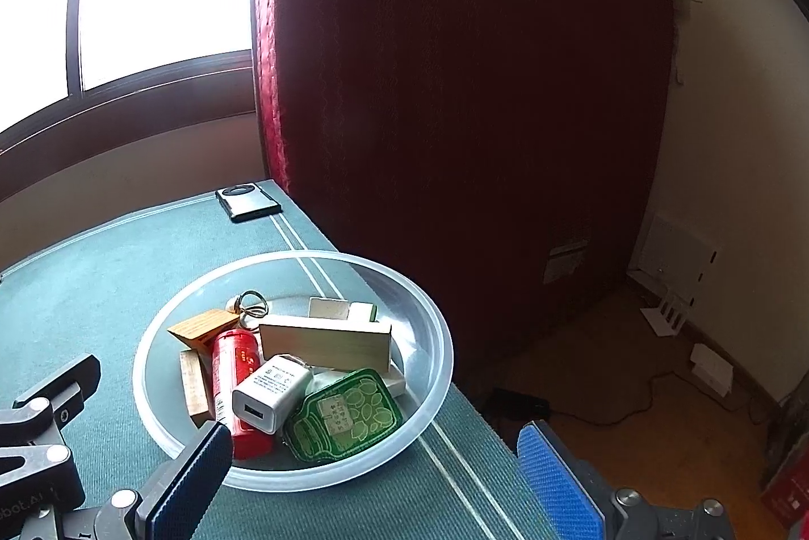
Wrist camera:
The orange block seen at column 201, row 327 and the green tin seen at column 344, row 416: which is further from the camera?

orange block

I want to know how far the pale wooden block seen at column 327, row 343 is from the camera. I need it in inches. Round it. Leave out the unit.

9

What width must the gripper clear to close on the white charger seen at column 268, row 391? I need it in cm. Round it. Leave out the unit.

3

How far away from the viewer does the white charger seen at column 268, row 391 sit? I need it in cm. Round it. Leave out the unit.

18

